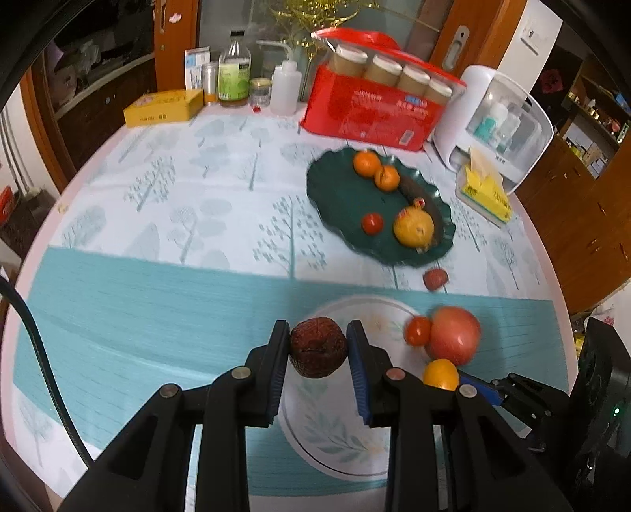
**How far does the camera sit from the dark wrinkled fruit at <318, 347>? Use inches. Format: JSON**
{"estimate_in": 4.1}

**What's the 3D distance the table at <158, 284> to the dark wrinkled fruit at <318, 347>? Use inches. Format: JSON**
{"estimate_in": 8.3}

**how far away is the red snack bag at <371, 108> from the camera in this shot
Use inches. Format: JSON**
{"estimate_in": 14.6}

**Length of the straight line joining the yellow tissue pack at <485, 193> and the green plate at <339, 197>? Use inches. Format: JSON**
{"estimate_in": 12.5}

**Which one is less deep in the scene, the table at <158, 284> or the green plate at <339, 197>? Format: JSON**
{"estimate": "table"}

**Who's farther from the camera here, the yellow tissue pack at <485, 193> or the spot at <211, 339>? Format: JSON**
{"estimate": "yellow tissue pack at <485, 193>"}

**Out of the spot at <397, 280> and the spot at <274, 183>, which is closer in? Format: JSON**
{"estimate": "spot at <397, 280>"}

